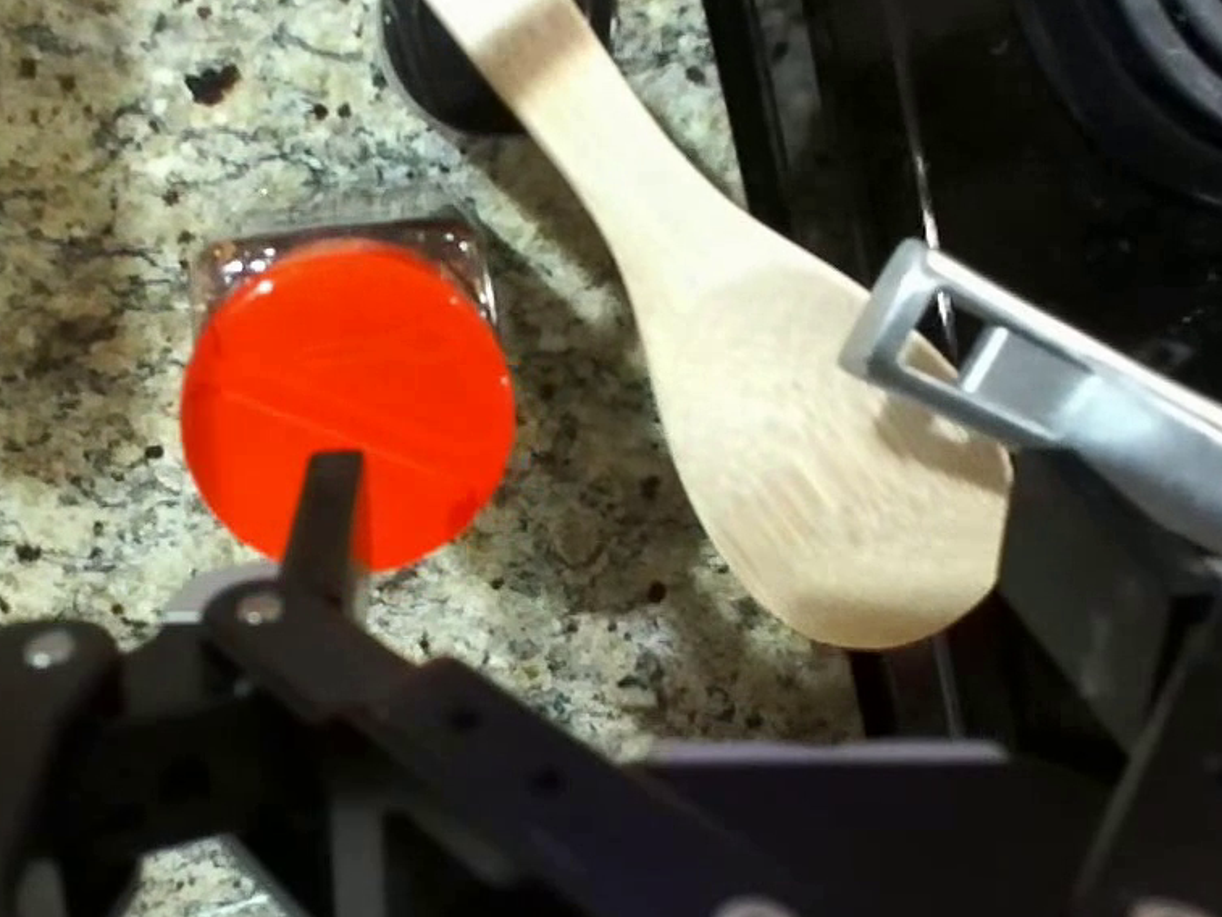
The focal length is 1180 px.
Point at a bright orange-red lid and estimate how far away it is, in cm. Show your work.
Position in the image: (347, 351)
Edge pixels: (185, 382), (513, 423)
Span in the image = √((513 − 185)² + (423 − 382)²) = 331 px
Real span ≈ 5.4 cm
Distance = focal length × real span ÷ span in the image = 1180 × 5.4 ÷ 331 = 19.3 cm
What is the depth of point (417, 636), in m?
0.363
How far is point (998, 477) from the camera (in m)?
0.239
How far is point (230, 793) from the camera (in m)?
0.117
